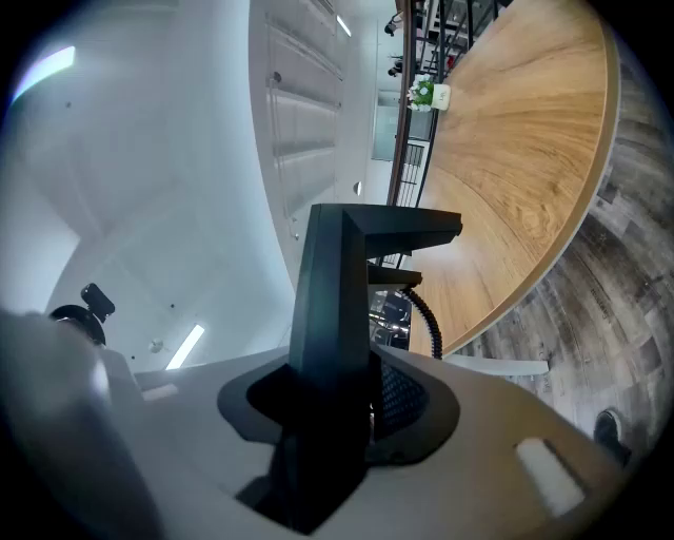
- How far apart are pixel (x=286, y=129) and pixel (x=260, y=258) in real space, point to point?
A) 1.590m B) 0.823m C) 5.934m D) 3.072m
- D) 3.072m
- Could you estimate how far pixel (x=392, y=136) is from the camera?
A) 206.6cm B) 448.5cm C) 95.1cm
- B) 448.5cm
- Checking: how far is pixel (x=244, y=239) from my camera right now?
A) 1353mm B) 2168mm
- B) 2168mm
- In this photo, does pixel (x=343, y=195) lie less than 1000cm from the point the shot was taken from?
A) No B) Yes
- B) Yes
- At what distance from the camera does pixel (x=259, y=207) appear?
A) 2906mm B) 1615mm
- B) 1615mm
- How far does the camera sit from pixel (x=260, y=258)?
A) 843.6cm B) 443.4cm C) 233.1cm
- C) 233.1cm
